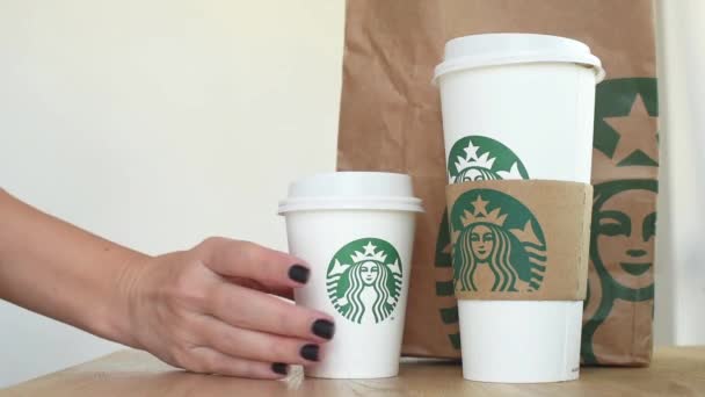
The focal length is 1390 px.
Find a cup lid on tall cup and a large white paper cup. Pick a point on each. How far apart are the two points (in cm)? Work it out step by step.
Cup lid on tall cup: at (514, 52), depth ≈ 71.8 cm
Large white paper cup: at (517, 142), depth ≈ 71.8 cm
Offset in the image plane ≈ 4.6 cm
Depth offset = 71.8 - 71.8 = 0.0 cm
Straight-line distance = sqrt(offset in the image plane^2 + depth offset^2) = sqrt(4.6^2 + 0.0^2) = 4.6 cm
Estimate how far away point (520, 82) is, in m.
0.72
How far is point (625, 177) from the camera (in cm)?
78.7
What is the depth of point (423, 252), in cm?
80.4
